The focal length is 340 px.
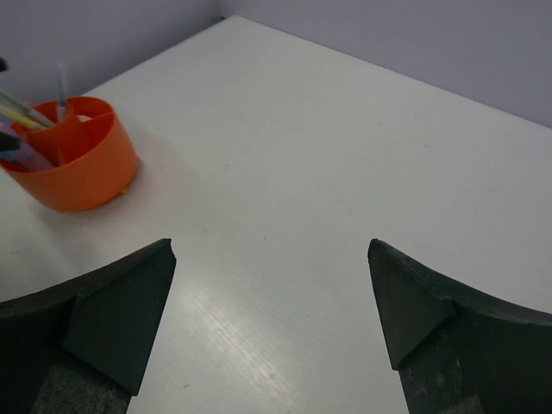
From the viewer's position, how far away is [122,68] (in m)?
0.721

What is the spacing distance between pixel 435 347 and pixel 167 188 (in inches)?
17.62

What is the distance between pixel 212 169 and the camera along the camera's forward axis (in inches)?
19.55

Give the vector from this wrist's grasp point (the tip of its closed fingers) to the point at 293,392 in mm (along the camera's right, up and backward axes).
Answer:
(15, -155, -162)

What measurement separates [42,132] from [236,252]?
26.5cm

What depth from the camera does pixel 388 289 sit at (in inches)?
4.77

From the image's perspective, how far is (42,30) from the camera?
589 mm

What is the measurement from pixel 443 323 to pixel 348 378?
27.3cm

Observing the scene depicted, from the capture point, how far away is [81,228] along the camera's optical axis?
44.5 cm

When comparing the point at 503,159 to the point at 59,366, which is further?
the point at 503,159

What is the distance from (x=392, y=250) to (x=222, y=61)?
657 millimetres

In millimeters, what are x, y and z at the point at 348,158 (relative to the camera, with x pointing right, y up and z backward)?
(93, 67, -492)

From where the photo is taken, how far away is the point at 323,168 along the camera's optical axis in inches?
18.95

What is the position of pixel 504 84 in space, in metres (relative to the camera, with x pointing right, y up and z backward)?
(0.332, 0.181, -0.502)

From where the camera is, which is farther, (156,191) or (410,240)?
(156,191)

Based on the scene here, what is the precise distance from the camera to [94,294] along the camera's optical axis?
0.088m

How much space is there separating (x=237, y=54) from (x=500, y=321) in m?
0.724

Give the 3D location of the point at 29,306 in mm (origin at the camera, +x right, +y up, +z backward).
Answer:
(-58, -23, -76)

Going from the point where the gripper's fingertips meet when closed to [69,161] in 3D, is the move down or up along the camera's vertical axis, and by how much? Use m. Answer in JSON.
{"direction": "up", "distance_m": 0.073}

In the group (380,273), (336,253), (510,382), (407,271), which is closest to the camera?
(510,382)

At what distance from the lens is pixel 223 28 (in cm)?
77.1

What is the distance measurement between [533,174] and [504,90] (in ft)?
0.478

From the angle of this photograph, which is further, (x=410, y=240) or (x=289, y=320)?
(x=410, y=240)

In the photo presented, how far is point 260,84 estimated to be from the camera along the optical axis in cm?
62.2

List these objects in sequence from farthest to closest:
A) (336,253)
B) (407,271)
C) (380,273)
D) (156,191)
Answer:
(156,191)
(336,253)
(380,273)
(407,271)

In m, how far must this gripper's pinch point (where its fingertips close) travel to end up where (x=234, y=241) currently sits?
0.275

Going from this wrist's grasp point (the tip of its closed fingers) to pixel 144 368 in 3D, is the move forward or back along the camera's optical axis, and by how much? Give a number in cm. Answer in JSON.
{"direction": "back", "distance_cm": 3.0}
